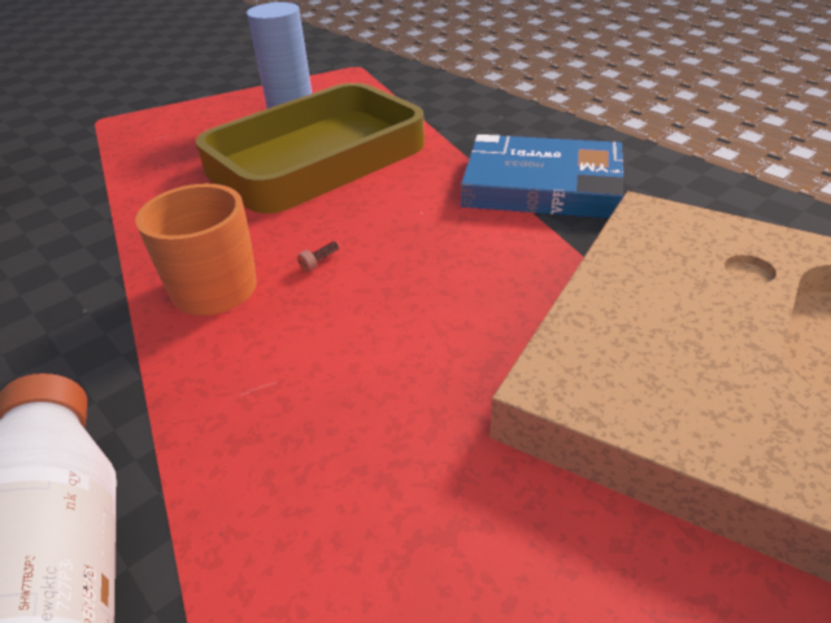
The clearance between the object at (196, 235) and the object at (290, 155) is 5.0cm.
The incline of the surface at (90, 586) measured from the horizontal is 69°.
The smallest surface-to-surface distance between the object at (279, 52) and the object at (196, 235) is 17.1cm.
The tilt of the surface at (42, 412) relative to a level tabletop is 36°.
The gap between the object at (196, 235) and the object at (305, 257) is 2.3cm.
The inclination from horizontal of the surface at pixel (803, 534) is 90°.
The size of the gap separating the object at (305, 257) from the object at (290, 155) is 5.8cm.
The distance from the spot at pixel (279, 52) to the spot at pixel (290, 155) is 7.4cm.
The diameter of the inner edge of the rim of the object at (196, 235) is 4.4cm.
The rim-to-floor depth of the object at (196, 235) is 4.4cm.
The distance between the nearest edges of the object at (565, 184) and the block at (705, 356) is 0.8cm.
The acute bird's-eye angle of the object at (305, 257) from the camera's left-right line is 45°.
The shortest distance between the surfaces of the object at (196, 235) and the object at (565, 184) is 12.8cm.
